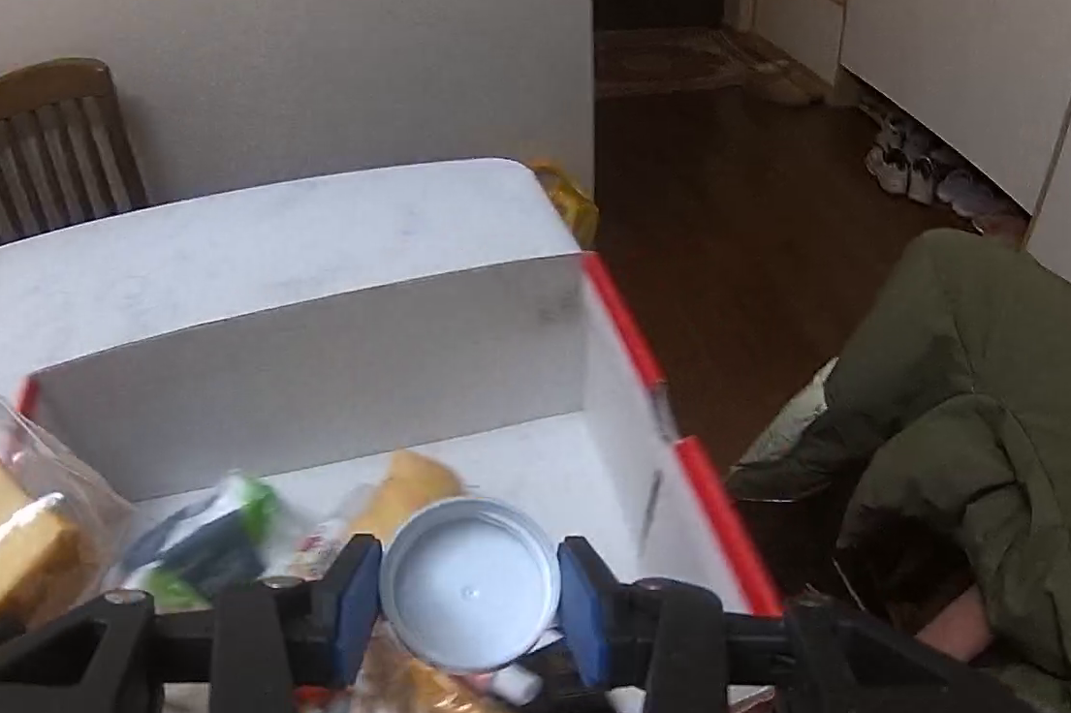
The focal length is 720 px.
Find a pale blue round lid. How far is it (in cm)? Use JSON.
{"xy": [469, 585], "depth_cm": 14.4}
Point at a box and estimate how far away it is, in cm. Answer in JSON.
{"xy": [314, 343], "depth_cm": 33.3}
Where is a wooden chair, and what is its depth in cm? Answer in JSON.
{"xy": [33, 139], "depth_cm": 110.0}
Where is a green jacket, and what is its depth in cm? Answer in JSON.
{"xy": [1002, 401], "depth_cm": 40.9}
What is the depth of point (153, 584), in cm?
28.1
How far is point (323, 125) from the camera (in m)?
1.266
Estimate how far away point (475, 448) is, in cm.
38.8
